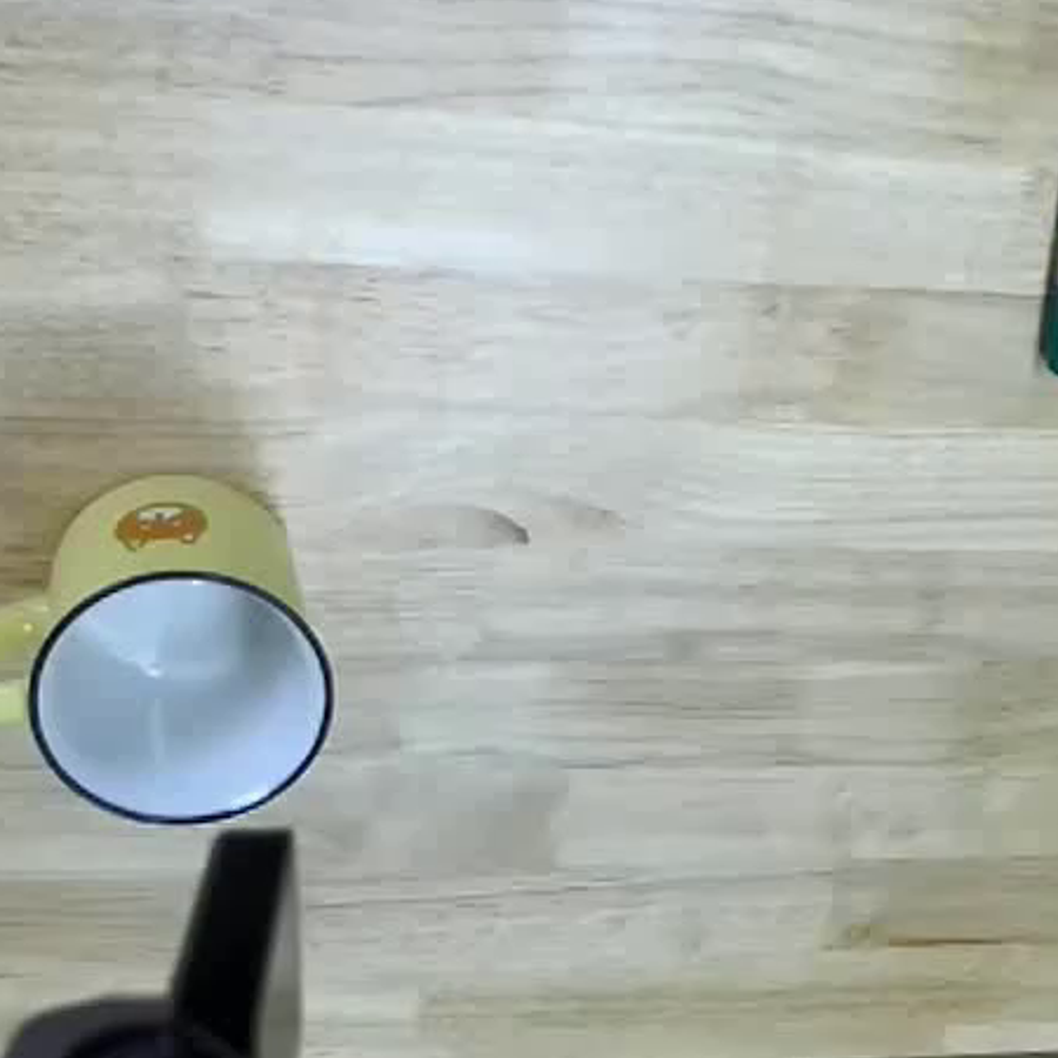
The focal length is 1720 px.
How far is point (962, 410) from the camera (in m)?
0.636
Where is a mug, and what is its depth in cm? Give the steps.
Pixel: (170, 699)
Edge pixels: (56, 774), (288, 547)
Span in the image = √((288 − 56)² + (774 − 547)²) = 325 px
Real span ≈ 10.5 cm
Depth = focal length × real span ÷ span in the image = 1720 × 10.5 ÷ 325 = 55.6 cm
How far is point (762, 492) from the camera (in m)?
0.642
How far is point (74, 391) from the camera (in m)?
0.578
